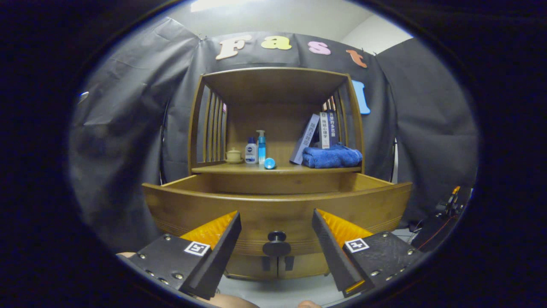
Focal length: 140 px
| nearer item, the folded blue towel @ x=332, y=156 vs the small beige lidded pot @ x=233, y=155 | the folded blue towel |
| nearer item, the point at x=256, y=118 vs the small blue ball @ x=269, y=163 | the small blue ball @ x=269, y=163 |
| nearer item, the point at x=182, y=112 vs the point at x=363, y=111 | the point at x=182, y=112 |
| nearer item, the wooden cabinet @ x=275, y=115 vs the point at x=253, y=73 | the point at x=253, y=73 |
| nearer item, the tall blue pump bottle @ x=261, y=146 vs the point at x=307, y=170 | the point at x=307, y=170 |
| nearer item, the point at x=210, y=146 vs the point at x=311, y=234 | the point at x=311, y=234 |
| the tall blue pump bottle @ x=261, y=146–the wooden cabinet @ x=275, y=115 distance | 9 inches |
